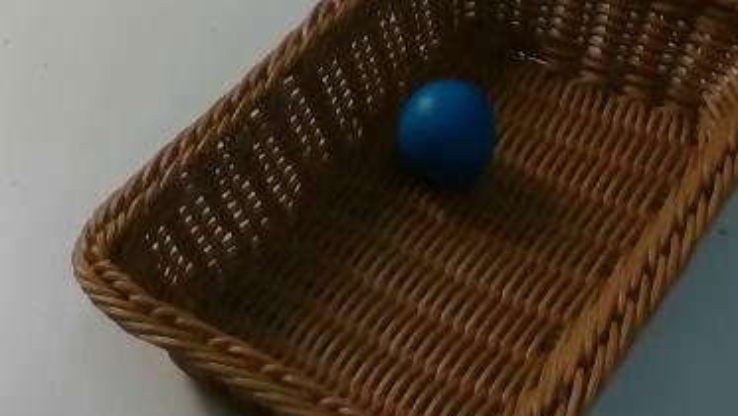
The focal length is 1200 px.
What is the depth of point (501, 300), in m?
0.49
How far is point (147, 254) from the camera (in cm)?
47.4
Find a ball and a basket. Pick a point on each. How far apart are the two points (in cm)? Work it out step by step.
Ball: at (446, 129), depth ≈ 50.6 cm
Basket: at (277, 389), depth ≈ 41.2 cm
Gap across the image ≈ 12.3 cm
Depth gap = 50.6 - 41.2 = 9.4 cm
Distance = sqrt(gap across the image^2 + depth gap^2) = sqrt(12.3^2 + 9.4^2) = 15.5 cm
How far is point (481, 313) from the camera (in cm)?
49.1
